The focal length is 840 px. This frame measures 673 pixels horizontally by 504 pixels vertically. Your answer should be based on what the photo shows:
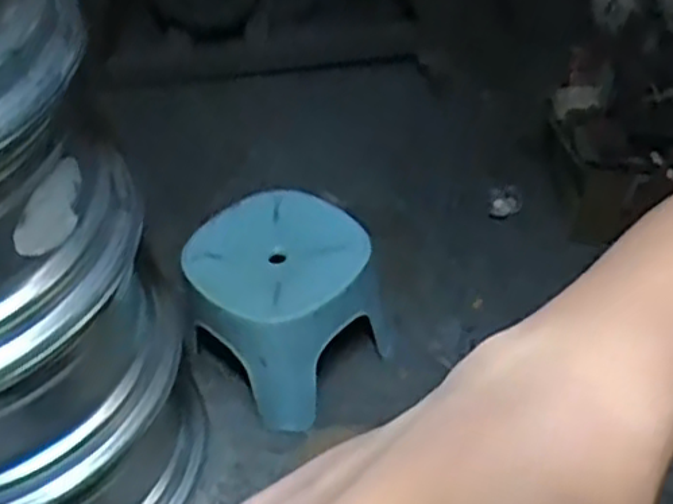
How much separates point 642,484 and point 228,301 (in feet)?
2.753

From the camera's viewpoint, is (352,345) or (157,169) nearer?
(352,345)

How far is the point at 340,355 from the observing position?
3.547 feet

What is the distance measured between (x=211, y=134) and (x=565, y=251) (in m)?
0.590

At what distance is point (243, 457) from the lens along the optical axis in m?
1.052

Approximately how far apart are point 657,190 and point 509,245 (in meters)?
0.267

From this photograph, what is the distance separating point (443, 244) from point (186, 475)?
509 mm

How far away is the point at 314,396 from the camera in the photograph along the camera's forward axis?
3.425ft

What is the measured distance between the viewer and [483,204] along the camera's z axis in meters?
1.280

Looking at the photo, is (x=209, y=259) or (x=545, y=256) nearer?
(x=209, y=259)

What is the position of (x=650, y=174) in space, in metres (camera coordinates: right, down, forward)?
(0.414, -0.102, 1.089)

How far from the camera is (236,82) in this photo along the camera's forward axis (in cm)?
135.0

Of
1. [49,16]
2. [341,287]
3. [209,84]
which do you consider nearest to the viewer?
[49,16]

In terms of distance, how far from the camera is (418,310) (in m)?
1.224

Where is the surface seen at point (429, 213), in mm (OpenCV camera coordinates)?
(144, -59, 1288)

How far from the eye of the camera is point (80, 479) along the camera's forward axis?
84.4 centimetres

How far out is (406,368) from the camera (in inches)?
42.25

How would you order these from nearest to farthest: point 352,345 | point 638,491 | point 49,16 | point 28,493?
point 638,491 < point 49,16 < point 28,493 < point 352,345

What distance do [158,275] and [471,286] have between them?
46.0cm

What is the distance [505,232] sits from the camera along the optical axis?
4.164ft

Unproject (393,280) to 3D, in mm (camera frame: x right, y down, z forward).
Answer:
(84, 43, 1243)

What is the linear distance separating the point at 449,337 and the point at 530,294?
0.181m

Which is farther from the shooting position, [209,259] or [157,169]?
[157,169]
